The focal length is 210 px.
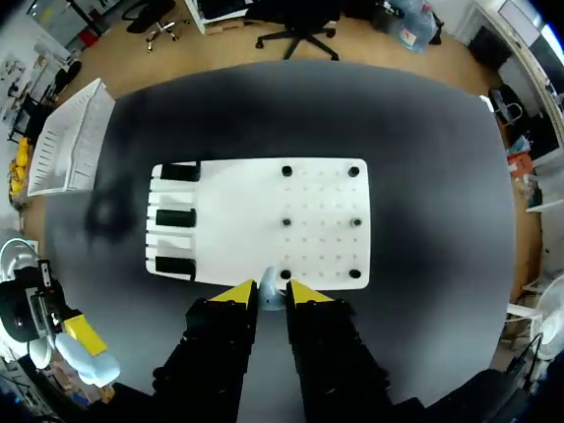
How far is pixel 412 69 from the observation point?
1058mm

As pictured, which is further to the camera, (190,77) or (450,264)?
(190,77)

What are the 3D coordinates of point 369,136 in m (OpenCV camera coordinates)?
(0.119, -0.101, 0.251)

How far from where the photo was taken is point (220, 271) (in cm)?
24.1

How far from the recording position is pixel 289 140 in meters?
0.259

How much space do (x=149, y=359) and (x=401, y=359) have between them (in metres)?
0.408

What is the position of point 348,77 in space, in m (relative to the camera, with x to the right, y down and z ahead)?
(0.106, -0.210, 0.266)

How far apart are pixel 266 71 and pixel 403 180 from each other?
0.263 m

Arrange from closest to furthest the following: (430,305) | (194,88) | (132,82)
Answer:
(430,305)
(194,88)
(132,82)

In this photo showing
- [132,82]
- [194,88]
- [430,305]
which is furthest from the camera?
[132,82]

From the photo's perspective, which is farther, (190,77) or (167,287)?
(190,77)

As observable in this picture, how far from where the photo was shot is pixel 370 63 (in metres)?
1.082

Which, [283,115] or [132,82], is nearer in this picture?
[283,115]

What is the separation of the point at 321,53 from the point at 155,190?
1417 mm

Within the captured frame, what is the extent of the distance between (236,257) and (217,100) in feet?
0.765

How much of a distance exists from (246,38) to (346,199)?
168.1cm

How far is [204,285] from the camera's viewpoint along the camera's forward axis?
246mm

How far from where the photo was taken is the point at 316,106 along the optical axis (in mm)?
262

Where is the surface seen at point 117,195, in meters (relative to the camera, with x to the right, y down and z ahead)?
(-0.281, -0.026, 0.275)

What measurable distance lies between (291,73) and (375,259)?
0.967ft

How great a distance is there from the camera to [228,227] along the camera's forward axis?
24.6 centimetres

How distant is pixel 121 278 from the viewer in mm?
257

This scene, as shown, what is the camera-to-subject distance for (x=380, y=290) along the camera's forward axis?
22.9cm
